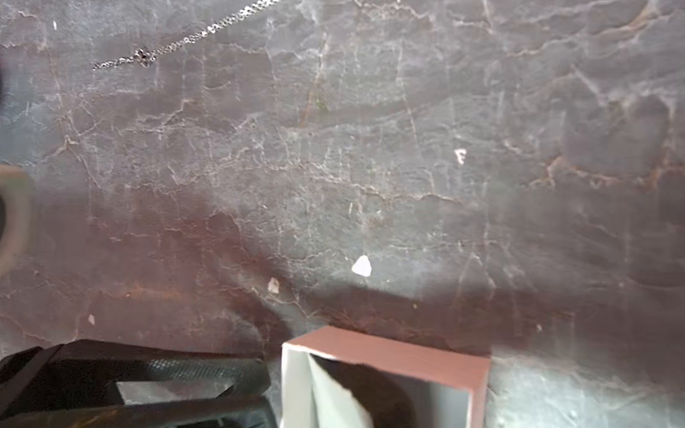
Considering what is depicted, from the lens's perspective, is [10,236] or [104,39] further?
[104,39]

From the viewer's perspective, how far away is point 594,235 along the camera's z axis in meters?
0.135

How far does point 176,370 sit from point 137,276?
9.4cm

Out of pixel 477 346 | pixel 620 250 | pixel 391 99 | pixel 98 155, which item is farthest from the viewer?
pixel 98 155

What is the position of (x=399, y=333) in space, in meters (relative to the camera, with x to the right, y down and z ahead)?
(0.024, 0.047, 0.166)

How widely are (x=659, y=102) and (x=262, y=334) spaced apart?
0.599ft

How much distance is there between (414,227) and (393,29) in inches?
3.04

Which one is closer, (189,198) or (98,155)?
(189,198)

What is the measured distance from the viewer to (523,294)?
0.144m

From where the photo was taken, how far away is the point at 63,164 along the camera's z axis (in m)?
0.282

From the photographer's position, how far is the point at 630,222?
0.130m

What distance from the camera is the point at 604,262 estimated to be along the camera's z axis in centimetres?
13.3

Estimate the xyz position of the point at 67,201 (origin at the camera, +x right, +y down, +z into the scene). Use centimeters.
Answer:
(-17.8, -0.6, 27.8)

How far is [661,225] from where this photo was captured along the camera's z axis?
0.412 ft

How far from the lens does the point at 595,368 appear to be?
0.434 feet

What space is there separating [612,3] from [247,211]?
16.8 centimetres

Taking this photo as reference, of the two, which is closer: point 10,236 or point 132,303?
point 10,236

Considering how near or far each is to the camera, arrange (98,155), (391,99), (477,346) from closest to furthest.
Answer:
(477,346), (391,99), (98,155)

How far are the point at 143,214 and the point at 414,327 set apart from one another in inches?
6.67

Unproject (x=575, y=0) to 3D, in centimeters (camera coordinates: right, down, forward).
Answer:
(8.1, -6.9, 14.1)

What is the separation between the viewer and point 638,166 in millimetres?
130

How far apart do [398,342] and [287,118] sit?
10.8 cm

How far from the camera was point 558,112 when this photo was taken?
0.142 metres
